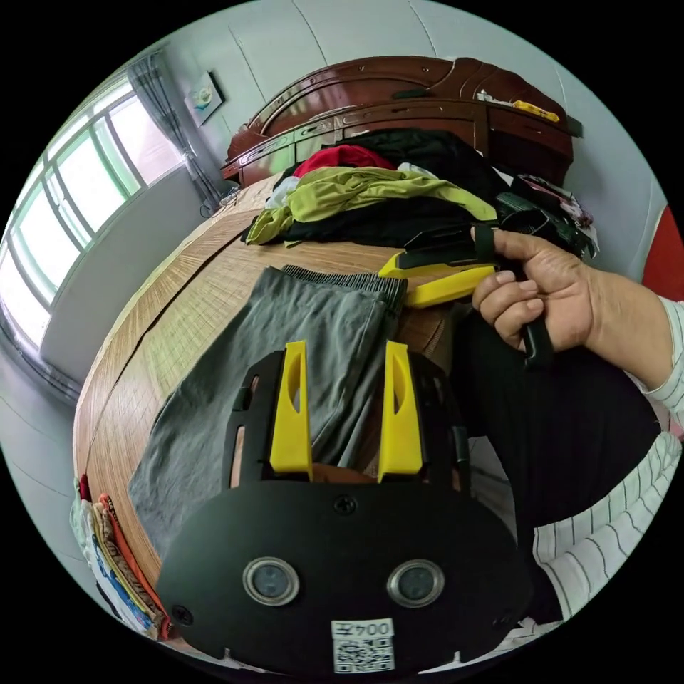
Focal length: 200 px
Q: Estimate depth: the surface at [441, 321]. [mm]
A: 270 millimetres
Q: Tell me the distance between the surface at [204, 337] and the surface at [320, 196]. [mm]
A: 445 millimetres
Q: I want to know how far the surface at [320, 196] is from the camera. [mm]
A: 412 millimetres
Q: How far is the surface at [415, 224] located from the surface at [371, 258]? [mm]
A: 139 millimetres
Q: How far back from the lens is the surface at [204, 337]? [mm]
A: 417 millimetres
